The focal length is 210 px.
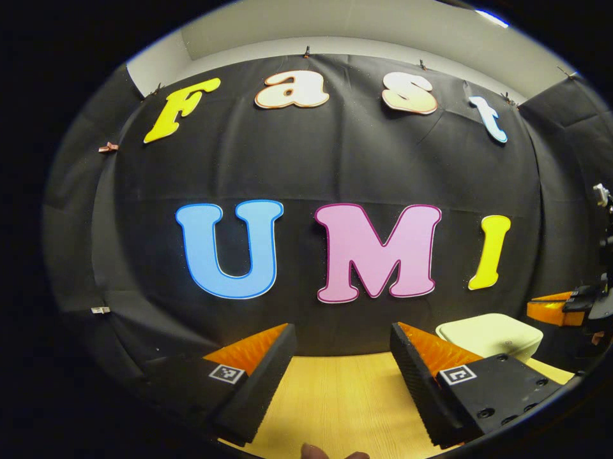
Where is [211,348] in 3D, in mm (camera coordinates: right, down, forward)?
(-407, 524, 624)

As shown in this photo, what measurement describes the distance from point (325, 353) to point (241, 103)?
975mm

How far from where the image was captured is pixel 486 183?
42.8 centimetres

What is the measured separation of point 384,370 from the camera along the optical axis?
487 mm

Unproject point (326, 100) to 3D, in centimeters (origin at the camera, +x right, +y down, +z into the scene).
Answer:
(4.0, -43.7, 49.4)

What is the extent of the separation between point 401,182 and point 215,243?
52.3cm

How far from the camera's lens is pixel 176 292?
0.550 meters

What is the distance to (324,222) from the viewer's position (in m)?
0.493

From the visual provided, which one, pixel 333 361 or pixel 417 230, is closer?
pixel 417 230

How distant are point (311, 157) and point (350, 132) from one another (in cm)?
13.8

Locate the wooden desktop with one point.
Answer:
(340, 395)

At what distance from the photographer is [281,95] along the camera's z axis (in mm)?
504

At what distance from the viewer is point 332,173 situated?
1.613 ft

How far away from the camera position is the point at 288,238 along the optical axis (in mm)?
508

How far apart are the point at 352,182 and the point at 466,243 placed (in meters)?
0.386

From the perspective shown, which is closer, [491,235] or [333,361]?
[491,235]

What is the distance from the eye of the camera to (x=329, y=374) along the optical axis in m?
0.511
